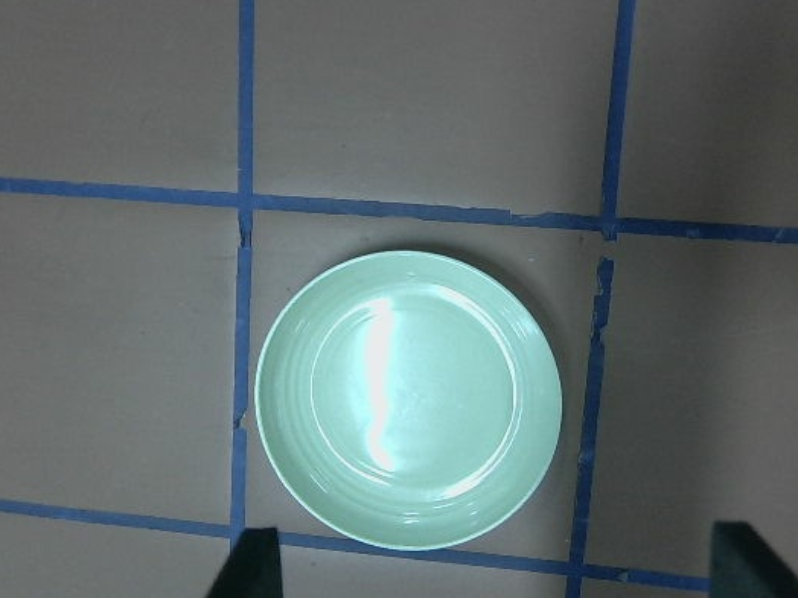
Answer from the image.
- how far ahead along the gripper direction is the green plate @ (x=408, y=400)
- Approx. 320 millimetres.
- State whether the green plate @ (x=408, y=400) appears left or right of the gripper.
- Left, judging by the image.
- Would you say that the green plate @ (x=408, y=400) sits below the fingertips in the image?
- No.
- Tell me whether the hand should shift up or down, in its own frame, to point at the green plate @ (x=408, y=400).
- Shift down.
